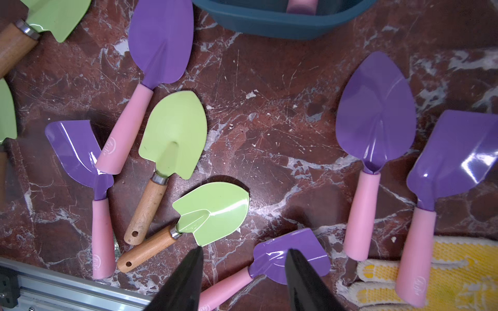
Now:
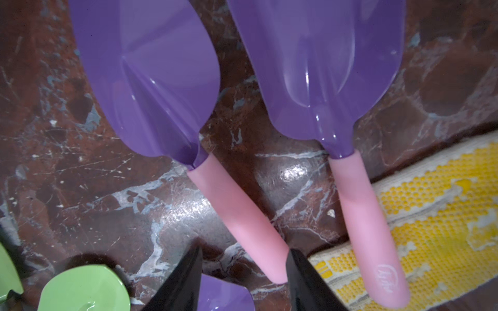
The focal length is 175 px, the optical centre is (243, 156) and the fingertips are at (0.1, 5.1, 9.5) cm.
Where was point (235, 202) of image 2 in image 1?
[373, 202]
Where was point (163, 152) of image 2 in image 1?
[366, 159]
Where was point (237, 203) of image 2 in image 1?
[373, 202]
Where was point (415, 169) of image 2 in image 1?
[452, 239]
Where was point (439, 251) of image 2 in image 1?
[438, 295]
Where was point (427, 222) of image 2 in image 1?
[444, 271]
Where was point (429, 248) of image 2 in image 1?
[435, 290]
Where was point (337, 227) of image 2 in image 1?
[390, 250]
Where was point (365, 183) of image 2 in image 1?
[432, 229]
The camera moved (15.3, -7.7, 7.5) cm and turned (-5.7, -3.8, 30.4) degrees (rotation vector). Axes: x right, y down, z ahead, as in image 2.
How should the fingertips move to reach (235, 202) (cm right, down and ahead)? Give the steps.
Same point in image 1: (373, 202)
Lens distortion: small
Without the rotation = (373, 202) rotated by (5.7, 3.8, -30.4) degrees = (393, 108)
Shift in x = 393 - 235 = 158 px
Pixels from centre = 393 - 243 = 150 px
Depth = (focal length * move right - pixels from centre * move ahead) / shift = (175 * 15.3 - 150 * 7.5) / 158 = (2677.5 - 1125) / 158 = 1552.5 / 158 = 9.8 cm
Right of the camera ~ -0.5 cm
Down from the camera ~ 2.4 cm
Offset = (right, down, depth) - fingertips = (-0.5, 2.4, 9.8) - (0.1, 5.1, 9.5) = (-0.6, -2.7, 0.3) cm
Is that point where the fingertips would close? no
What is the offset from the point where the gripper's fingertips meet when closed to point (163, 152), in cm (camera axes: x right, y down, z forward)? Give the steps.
Same point in image 1: (366, 159)
Lens distortion: small
Without the rotation = (366, 159) rotated by (5.7, 3.8, -30.4) degrees = (365, 72)
Shift in x = 365 - 163 = 202 px
Pixels from centre = 365 - 243 = 122 px
Depth = (focal length * move right - pixels from centre * move ahead) / shift = (175 * 15.3 - 122 * 7.5) / 202 = (2677.5 - 915) / 202 = 1762.5 / 202 = 8.7 cm
Right of the camera = (x - centre x) * depth / focal length = (163 - 243) * 8.7 / 175 = -4.0 cm
Down from the camera = (y - centre y) * depth / focal length = (152 - 156) * 8.7 / 175 = -0.2 cm
Offset = (right, down, depth) - fingertips = (-4.0, -0.2, 8.7) - (0.1, 5.1, 9.5) = (-4.1, -5.3, -0.8) cm
Is that point where the fingertips would close? no
